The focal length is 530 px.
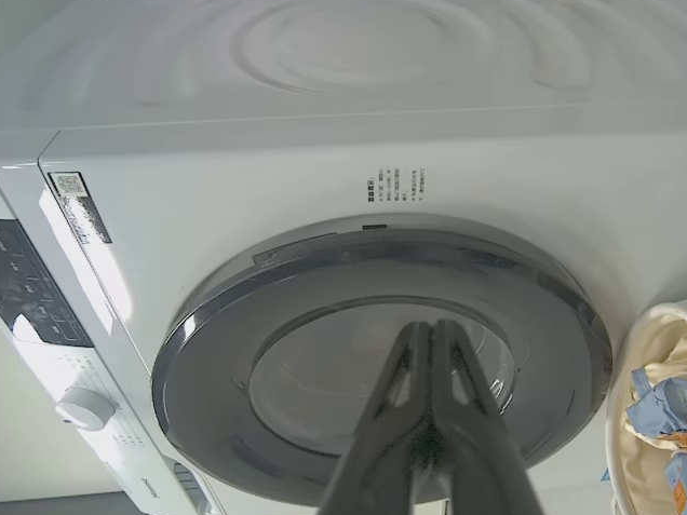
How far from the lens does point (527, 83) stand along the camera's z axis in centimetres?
47.0

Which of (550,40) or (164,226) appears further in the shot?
(550,40)

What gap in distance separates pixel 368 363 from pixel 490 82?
12.29 inches

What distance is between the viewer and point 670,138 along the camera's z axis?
394 mm

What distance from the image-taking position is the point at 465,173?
1.374ft

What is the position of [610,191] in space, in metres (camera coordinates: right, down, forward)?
(0.228, -0.057, 0.427)

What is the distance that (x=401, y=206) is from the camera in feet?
1.444

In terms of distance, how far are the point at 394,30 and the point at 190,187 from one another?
30.6 cm

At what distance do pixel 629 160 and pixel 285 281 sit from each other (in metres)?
0.300

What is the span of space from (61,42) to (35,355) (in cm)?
33.0

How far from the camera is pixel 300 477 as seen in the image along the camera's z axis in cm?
67.5

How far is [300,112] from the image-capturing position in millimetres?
451

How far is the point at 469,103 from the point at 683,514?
0.412 metres

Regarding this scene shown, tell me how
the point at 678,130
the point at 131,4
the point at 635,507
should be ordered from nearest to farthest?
the point at 678,130
the point at 635,507
the point at 131,4

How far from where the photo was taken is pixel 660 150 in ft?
1.316

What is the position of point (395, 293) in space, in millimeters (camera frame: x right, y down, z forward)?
(46, 31, 466)

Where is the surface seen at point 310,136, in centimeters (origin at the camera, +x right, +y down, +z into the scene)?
(-2.5, -9.4, 42.1)

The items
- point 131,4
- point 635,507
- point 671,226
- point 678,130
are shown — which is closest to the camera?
point 678,130

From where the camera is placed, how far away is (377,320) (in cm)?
52.8

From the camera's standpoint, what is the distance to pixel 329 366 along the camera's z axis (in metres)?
0.579

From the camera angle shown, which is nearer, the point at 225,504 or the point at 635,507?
the point at 635,507

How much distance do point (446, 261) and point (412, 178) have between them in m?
0.073
